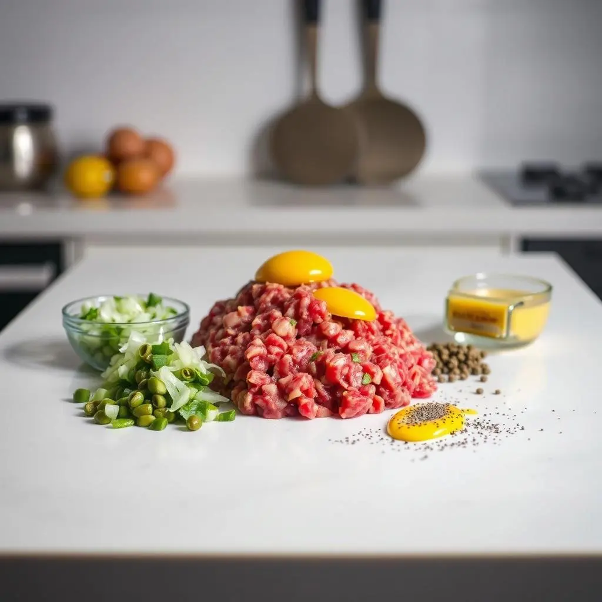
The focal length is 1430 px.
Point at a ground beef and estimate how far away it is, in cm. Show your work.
Location: (311, 354)
Endpoints: (194, 335), (432, 377)
Size in the image = sqrt((432 - 194)^2 + (377 - 335)^2) = 242 px
Actual size ≈ 16.5 cm
Distance = focal length * actual size / size in the image = 1430 * 16.5 / 242 = 97.5 cm
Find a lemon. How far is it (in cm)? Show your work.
Location: (90, 176)
Endpoints: (65, 180), (114, 173)
Size in the image = sqrt((114 - 65)^2 + (180 - 173)^2) = 49 px
Actual size ≈ 6.4 cm
Distance = focal length * actual size / size in the image = 1430 * 6.4 / 49 = 186.8 cm
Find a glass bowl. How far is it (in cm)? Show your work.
Location: (117, 333)
Endpoints: (67, 335), (189, 321)
Size in the image = sqrt((189 - 67)^2 + (335 - 321)^2) = 123 px
Actual size ≈ 8.8 cm
Distance = focal length * actual size / size in the image = 1430 * 8.8 / 123 = 102.3 cm
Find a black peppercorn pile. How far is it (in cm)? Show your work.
Location: (458, 361)
Endpoints: (427, 349), (490, 368)
Size in the image = sqrt((490 - 427)^2 + (368 - 349)^2) = 66 px
Actual size ≈ 4.8 cm
Distance = focal length * actual size / size in the image = 1430 * 4.8 / 66 = 104.0 cm
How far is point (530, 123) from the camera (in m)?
2.074
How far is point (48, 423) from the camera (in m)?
0.930
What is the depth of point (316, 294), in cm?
100.4
